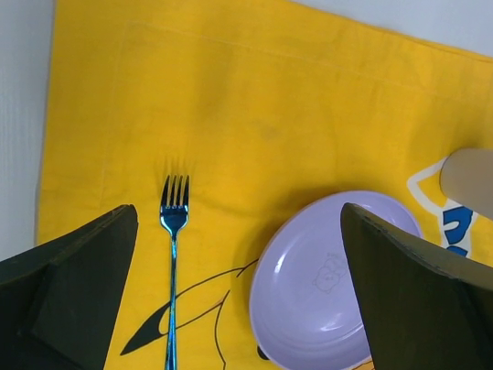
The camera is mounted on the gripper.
[request] Work out how far the gripper fingertips are from the cup near 487,180. (in cm) Number only.
[reply] 30.1
[request] Work out how far the gripper fingertips are from the fork near 173,248. (in cm) Number only.
[reply] 17.9
